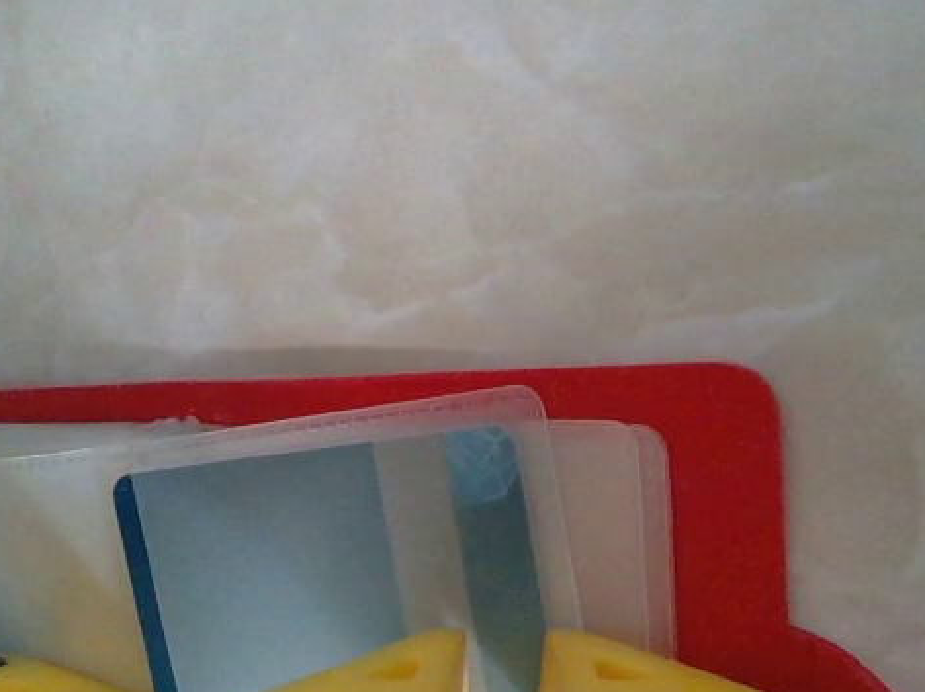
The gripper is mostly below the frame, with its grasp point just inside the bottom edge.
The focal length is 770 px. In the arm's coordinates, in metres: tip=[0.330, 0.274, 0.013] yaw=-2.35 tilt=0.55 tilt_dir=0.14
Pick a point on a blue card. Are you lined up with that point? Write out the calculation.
Blue card: pixel (274, 575)
Spot straight below the gripper: (516, 666)
Error right in the picture ~ -0.035 m
Error up in the picture ~ 0.007 m
Picture right, in the arm's axes = (cos(yaw), sin(yaw)) = (cos(-2.35), sin(-2.35)) = (-0.703, -0.711)
Picture up, in the arm's axes = (-sin(yaw), cos(yaw)) = (0.711, -0.703)
Move = error right * picture right + error up * picture up = -0.035 * (-0.703, -0.711) + 0.007 * (0.711, -0.703) = (0.030, 0.020) m
New position = tip + move = (0.330, 0.274) + (0.030, 0.020) = (0.360, 0.294) m
Length of the move = sqrt(0.030**2 + 0.020**2) = 0.036 m
Lined up (within 0.02 m)? 0.036 >= 0.02, so no
